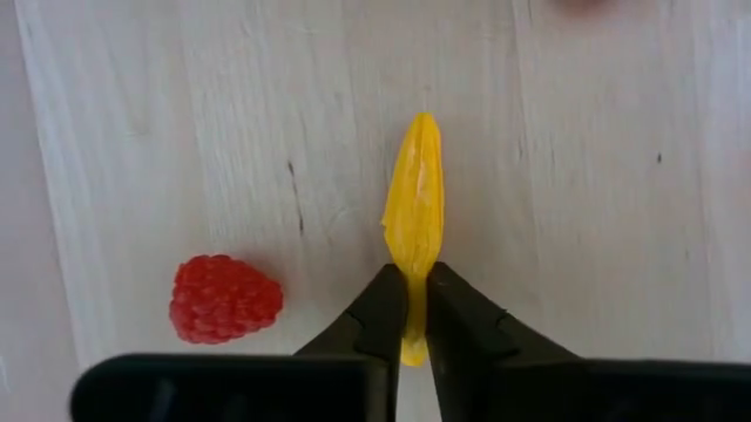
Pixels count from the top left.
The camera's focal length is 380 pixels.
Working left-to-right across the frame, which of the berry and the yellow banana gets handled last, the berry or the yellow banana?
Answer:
the yellow banana
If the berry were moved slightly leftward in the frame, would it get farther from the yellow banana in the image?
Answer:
yes
